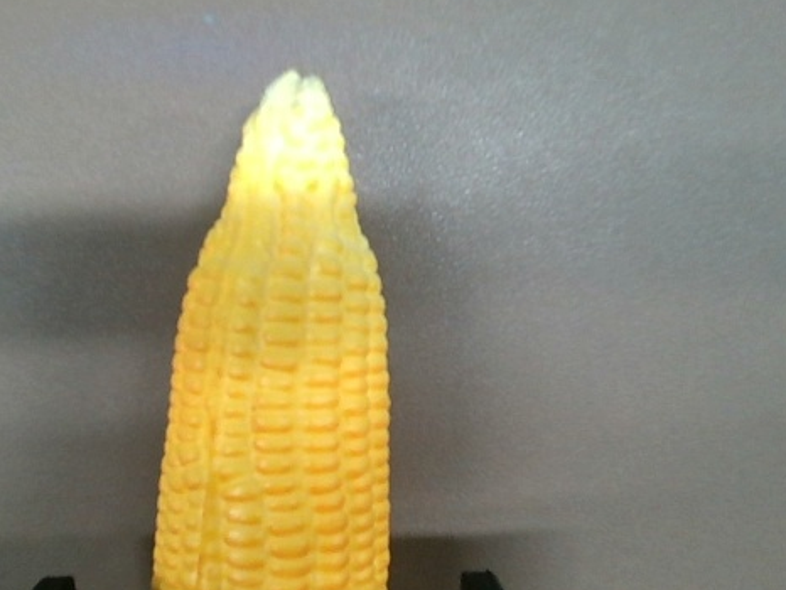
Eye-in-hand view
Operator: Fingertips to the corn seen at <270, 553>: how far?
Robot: Roughly 2.0 in.
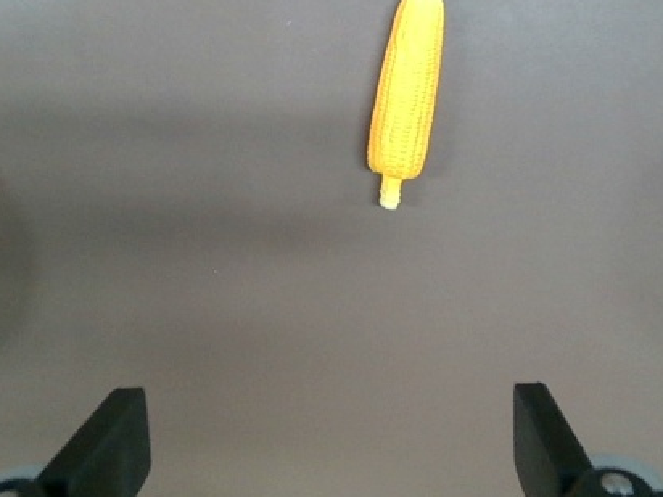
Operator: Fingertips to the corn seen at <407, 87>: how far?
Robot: Roughly 14.3 in.
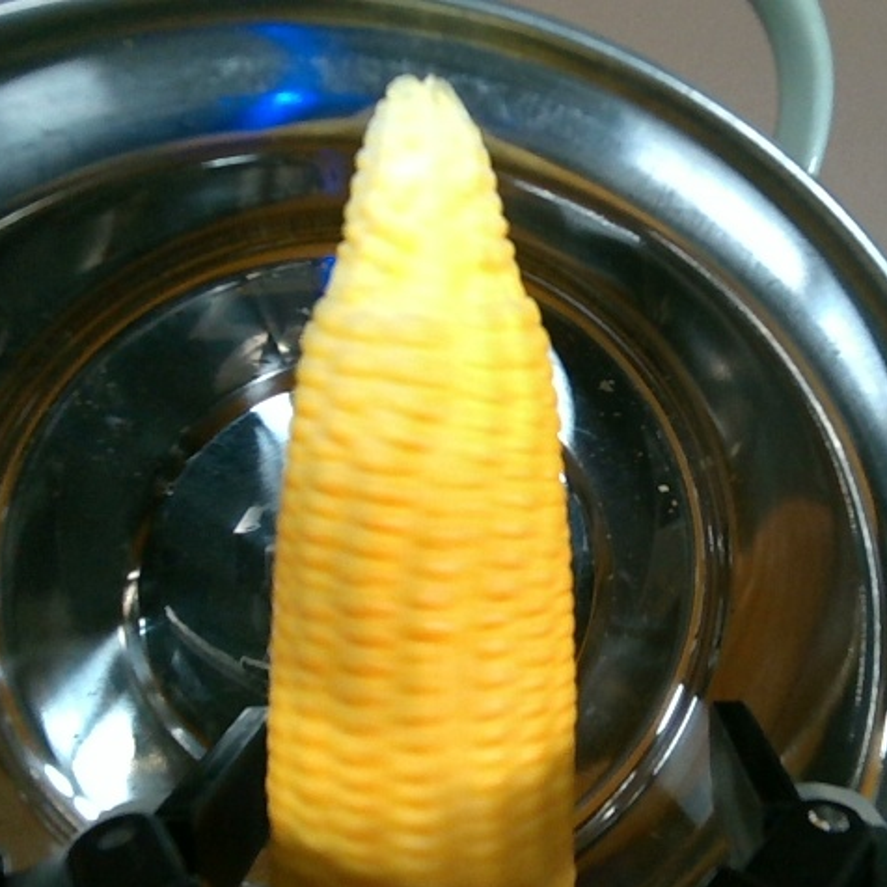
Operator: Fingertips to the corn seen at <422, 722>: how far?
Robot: Roughly 2.2 in.
